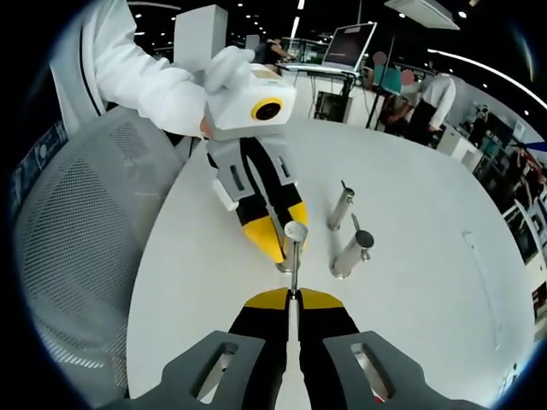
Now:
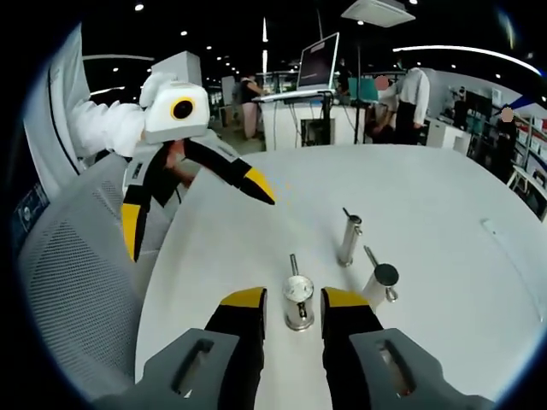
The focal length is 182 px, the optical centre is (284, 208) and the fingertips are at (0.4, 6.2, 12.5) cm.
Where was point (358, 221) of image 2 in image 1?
[351, 193]
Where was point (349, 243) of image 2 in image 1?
[340, 210]
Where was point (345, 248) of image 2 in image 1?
[336, 214]
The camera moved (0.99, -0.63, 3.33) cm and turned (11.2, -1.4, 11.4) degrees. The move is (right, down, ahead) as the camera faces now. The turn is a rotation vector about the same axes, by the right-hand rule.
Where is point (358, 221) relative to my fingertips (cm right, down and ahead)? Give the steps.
Same point in image 1: (351, 193)
Lens distortion: small
With the camera's turn undone = (351, 193) rotated by (-11.2, 1.4, -11.4) degrees = (355, 215)
Shift in y = 215 - 221 = -6 px, too small to triangulate
Estimated depth ≈ 15.1 cm
Right of the camera ≈ 6.5 cm
Down from the camera ≈ 1.1 cm
From the fingertips = (right, down, depth) - fingertips = (6.5, 1.1, 15.1) - (0.4, 6.2, 12.5) = (6.1, -5.1, 2.6) cm
Would closing now pinch that exact spot? no
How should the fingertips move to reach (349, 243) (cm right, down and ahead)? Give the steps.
Same point in image 1: (340, 210)
Lens distortion: too large to triangulate
Estimated depth ≈ 16.6 cm
Right of the camera ≈ 6.2 cm
Down from the camera ≈ 3.3 cm
From the fingertips = (right, down, depth) - fingertips = (6.2, 3.3, 16.6) - (0.4, 6.2, 12.5) = (5.8, -2.9, 4.1) cm
Would closing now pinch that exact spot? no
